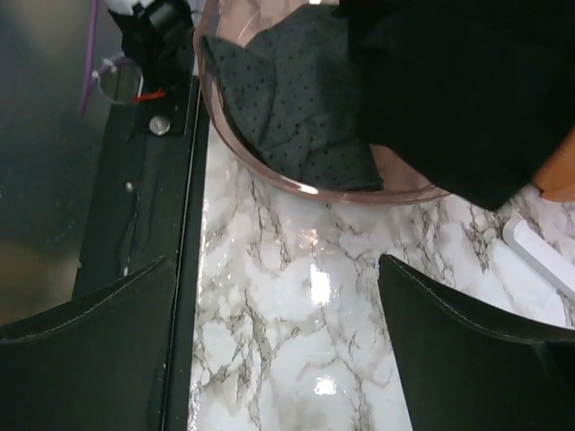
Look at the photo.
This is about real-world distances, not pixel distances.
est. distance the point at (x=274, y=250) to the point at (x=308, y=109): 0.185 m.
measured depth of the point at (x=306, y=171): 0.428 m.
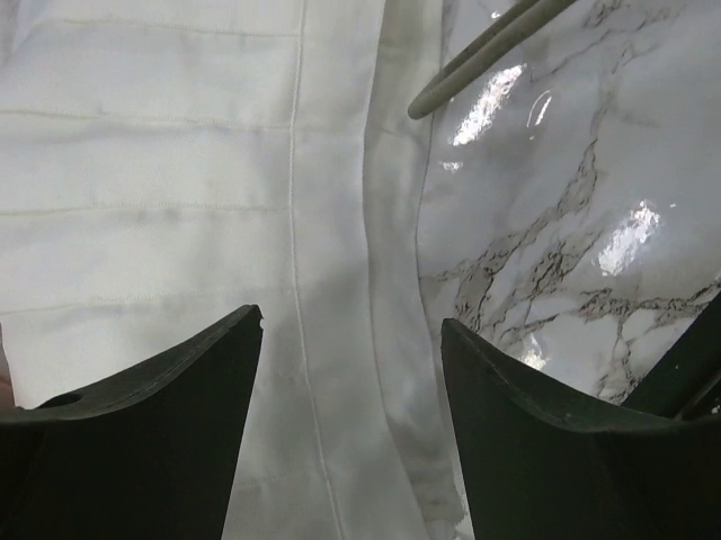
est. distance the point at (x=125, y=57) to the point at (x=283, y=118): 0.072 m.
measured depth of the point at (x=117, y=236): 0.175 m.
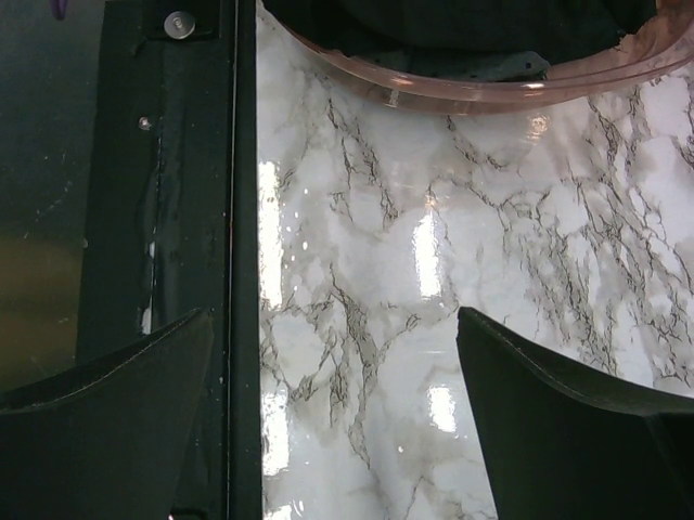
est. distance the point at (x=489, y=254) to the point at (x=127, y=360): 0.301 m.
measured depth of the point at (x=213, y=477): 0.325 m.
